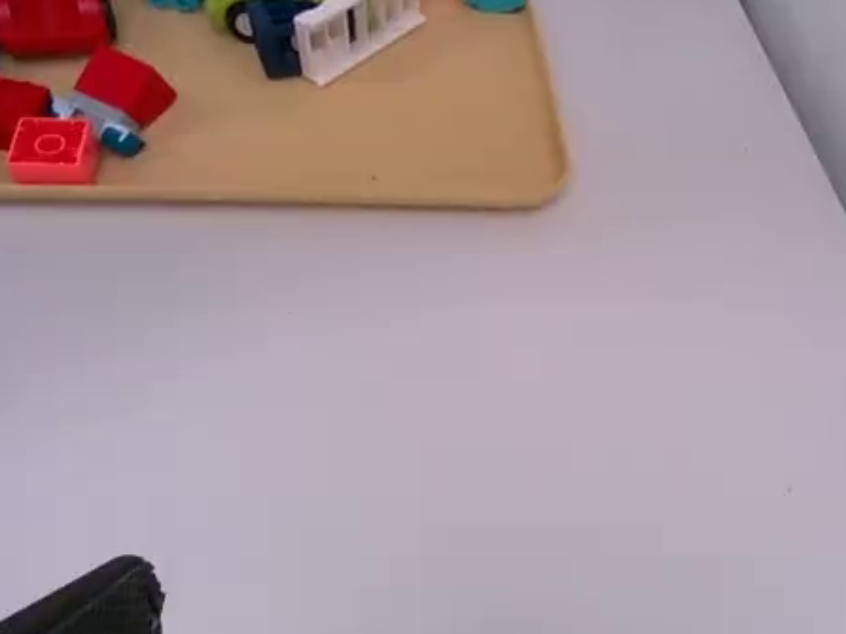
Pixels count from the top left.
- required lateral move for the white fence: left
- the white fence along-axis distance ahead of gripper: 16.0 inches
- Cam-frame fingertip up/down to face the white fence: up
